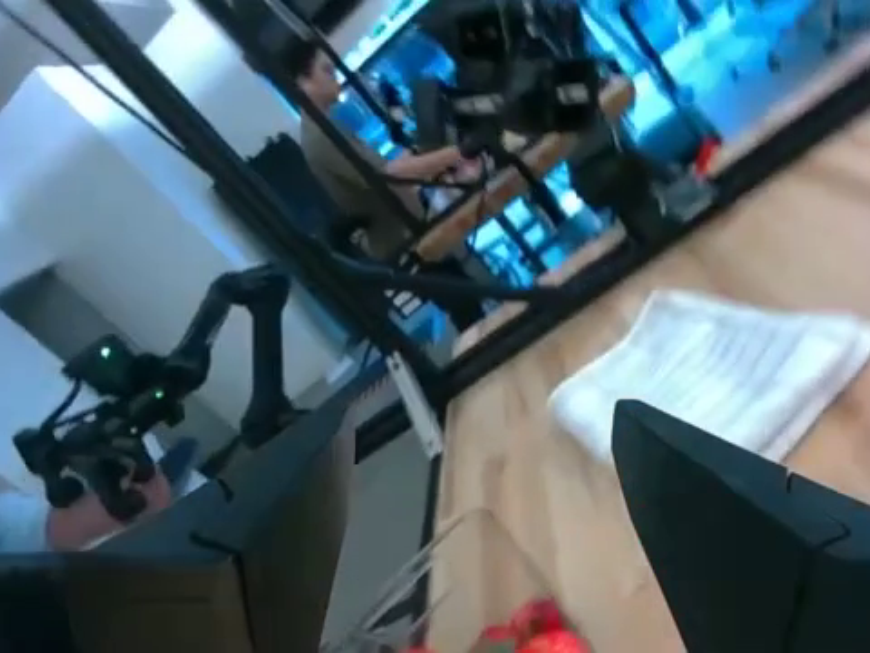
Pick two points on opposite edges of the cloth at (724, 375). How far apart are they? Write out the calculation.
True size ≈ 25.1 cm
Edges: (571, 377), (856, 374)
Apparent size = √((856 − 571)² + (377 − 374)²) = 285 px
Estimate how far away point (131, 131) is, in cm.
383.7
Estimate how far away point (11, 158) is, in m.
3.769
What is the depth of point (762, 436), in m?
0.388
